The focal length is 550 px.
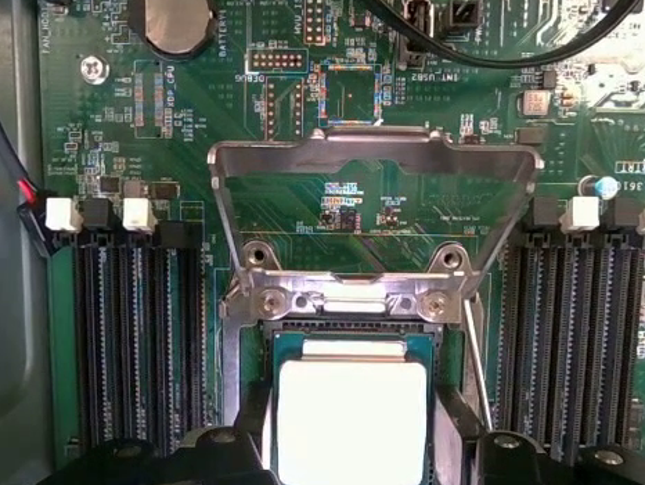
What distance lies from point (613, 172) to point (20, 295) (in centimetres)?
17.4

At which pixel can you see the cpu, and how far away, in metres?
(352,431), 0.151 metres

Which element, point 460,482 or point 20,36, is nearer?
point 460,482

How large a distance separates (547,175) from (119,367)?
138mm

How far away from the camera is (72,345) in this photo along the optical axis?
0.528 ft

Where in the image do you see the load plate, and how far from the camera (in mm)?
[371,153], 97 mm

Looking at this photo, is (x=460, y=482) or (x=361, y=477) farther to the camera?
(x=361, y=477)

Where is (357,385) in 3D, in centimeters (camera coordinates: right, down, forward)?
(1.0, 4.0, 15.0)

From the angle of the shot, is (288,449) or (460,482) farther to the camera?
(288,449)

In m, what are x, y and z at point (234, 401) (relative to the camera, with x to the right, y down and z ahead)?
(-0.027, 0.048, 0.163)

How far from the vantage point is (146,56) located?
15.5 cm

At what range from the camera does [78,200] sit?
0.158 meters

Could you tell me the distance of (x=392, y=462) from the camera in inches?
6.00

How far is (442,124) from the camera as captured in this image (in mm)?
157

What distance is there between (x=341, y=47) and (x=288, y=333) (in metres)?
0.082

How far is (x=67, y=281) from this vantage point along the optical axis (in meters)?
0.159

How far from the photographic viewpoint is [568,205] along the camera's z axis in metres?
0.143

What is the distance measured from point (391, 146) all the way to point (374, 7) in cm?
5.4

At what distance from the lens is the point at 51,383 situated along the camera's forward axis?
0.163 meters
